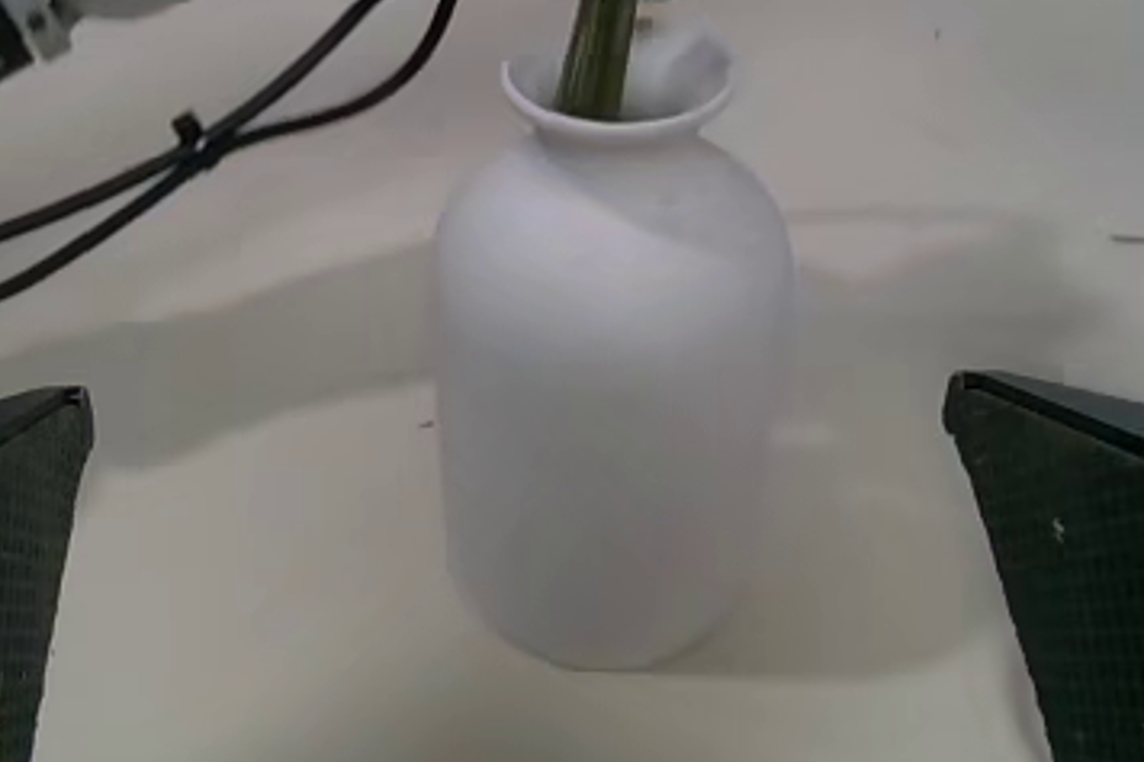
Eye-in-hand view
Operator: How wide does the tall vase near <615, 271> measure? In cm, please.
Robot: ~6.9 cm.
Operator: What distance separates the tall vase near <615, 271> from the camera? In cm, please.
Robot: ~23.5 cm.
